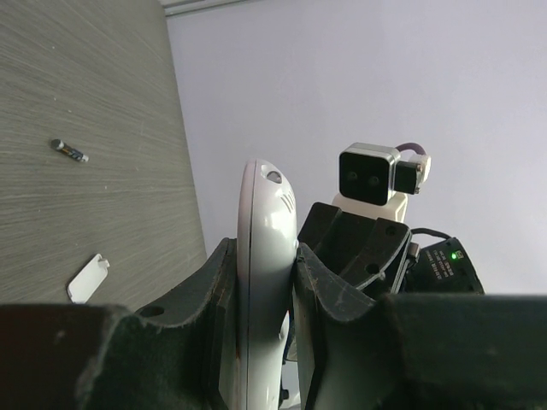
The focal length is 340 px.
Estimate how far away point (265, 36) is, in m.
0.78
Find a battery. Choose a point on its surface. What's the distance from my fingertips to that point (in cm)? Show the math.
Where the fingertips would meet: pixel (266, 248), depth ~ 14.9 cm
Battery: pixel (57, 144), depth ~ 31.0 cm
Ahead = object depth - fingertip depth = 31.0 - 14.9 = 16.1 cm
Right of the fingertips ~ -19.8 cm
Down from the fingertips ~ -7.6 cm
Total distance = sqrt(ahead**2 + right**2 + down**2) = sqrt(16.1**2 + (-19.8)**2 + (-7.6)**2) = 26.6 cm
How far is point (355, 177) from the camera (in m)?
0.26
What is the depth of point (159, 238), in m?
0.52
